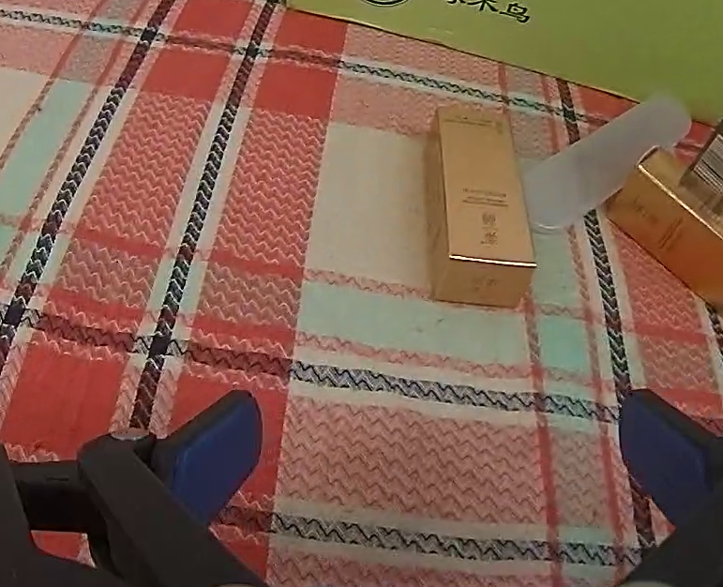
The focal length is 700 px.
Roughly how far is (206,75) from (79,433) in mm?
170

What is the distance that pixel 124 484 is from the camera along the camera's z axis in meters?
0.085

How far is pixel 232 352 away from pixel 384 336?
0.161ft

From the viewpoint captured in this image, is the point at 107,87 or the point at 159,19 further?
the point at 159,19

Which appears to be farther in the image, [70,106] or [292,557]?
[70,106]

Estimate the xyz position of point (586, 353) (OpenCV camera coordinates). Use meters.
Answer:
(0.077, 0.022, 0.231)

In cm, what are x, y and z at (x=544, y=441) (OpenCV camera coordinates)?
(5.6, 4.7, 20.8)

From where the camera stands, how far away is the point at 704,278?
0.254 metres

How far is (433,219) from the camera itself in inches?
9.84

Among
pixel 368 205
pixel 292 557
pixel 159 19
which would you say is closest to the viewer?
pixel 292 557

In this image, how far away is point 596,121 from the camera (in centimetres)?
31.9

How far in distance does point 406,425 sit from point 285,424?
0.036 m

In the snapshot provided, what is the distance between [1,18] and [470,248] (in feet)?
0.827

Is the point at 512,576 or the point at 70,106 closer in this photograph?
the point at 512,576

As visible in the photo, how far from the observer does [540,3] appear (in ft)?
0.988

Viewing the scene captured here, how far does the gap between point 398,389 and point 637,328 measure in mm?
97

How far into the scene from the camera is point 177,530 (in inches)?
3.02

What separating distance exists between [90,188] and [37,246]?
0.032m

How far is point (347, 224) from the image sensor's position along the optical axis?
25.1cm

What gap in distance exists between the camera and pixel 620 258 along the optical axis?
264 millimetres

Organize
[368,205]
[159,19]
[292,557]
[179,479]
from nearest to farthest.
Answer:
1. [179,479]
2. [292,557]
3. [368,205]
4. [159,19]

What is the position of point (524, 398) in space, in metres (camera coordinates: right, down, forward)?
(0.051, 0.034, 0.217)

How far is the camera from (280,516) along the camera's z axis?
0.182 m
